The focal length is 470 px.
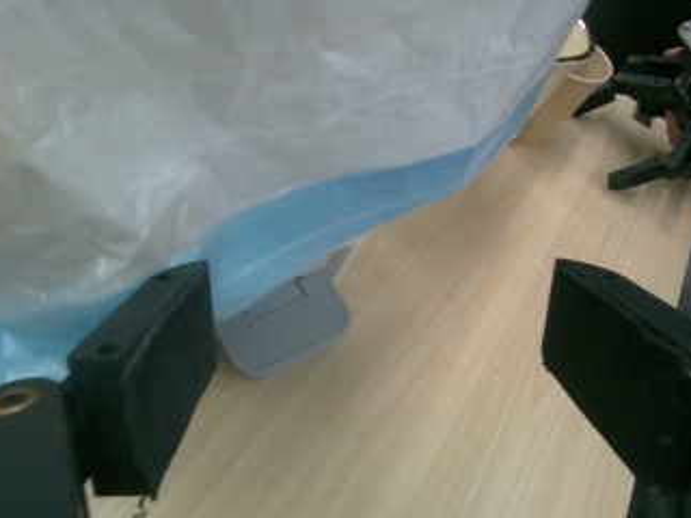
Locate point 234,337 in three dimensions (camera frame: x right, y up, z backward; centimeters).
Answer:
(-5.5, -3.9, -22.9)

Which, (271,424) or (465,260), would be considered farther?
(465,260)

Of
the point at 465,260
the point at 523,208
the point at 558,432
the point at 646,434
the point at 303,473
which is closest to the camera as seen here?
the point at 646,434

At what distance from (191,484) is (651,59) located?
51.4cm

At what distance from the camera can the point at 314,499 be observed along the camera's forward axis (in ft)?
0.754

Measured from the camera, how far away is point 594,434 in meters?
0.293

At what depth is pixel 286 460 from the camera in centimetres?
23.5

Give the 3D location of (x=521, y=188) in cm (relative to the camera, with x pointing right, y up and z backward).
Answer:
(14.8, 5.9, -39.8)

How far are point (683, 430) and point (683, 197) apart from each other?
19.30 inches

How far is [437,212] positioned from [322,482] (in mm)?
207

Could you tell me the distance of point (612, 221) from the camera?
41.0cm

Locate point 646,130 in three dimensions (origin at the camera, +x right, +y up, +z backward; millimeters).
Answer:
(326, 139, -511)

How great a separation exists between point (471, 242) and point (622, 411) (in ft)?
0.908

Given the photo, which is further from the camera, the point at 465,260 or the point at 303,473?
the point at 465,260

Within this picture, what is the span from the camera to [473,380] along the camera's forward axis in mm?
289

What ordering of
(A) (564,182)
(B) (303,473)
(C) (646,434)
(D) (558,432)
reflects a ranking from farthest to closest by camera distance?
(A) (564,182) → (D) (558,432) → (B) (303,473) → (C) (646,434)

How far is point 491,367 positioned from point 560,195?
0.191 meters

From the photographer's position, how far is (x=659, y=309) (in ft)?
0.254

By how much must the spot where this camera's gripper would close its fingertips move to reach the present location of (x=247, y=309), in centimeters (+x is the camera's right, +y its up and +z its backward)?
(-5.7, -1.8, -12.5)

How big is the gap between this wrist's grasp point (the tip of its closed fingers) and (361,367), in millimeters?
169

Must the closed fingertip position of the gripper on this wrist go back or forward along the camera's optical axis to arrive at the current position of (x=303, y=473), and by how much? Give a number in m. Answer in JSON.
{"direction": "forward", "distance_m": 0.121}

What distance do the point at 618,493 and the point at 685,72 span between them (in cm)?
35.5

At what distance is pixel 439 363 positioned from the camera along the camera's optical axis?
289 millimetres

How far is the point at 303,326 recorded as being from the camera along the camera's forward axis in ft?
0.789

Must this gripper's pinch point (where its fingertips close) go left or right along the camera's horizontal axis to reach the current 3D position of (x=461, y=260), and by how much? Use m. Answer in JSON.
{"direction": "right", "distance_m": 0.075}

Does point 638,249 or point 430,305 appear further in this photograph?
point 638,249

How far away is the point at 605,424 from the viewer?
0.084 meters
